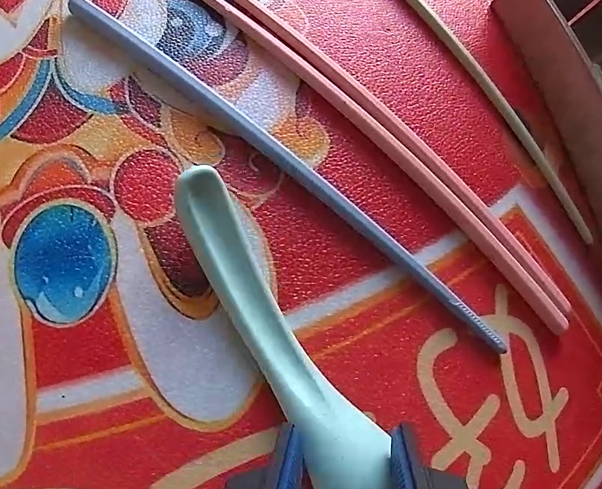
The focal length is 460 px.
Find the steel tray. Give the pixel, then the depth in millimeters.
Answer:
[578, 137], 200 millimeters

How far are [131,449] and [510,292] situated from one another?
0.494ft

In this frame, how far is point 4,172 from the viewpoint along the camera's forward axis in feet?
0.431

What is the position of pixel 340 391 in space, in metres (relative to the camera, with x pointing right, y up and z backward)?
(0.012, -0.046, -0.139)

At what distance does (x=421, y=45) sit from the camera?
0.664 ft

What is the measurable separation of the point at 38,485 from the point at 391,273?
0.135m

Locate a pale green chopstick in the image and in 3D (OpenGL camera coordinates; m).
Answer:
(459, 55), at (0.075, 0.096, -0.203)

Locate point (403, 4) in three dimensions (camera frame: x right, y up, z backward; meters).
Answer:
(0.049, 0.127, -0.211)

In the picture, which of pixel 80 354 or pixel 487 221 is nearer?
pixel 80 354

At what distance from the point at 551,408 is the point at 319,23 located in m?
0.193

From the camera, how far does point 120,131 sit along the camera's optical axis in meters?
0.147

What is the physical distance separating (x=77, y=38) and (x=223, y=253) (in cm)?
11.2

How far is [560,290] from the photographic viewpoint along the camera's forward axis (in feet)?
0.587

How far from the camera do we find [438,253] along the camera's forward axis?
166 millimetres

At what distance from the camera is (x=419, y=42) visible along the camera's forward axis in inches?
7.99

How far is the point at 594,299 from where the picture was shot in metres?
0.185

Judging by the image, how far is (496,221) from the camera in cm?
17.2

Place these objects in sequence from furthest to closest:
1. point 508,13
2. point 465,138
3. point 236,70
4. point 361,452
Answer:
point 508,13 > point 465,138 > point 236,70 > point 361,452

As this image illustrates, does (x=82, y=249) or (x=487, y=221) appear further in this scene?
(x=487, y=221)

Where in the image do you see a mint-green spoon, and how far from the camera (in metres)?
(266, 330), 0.131 metres
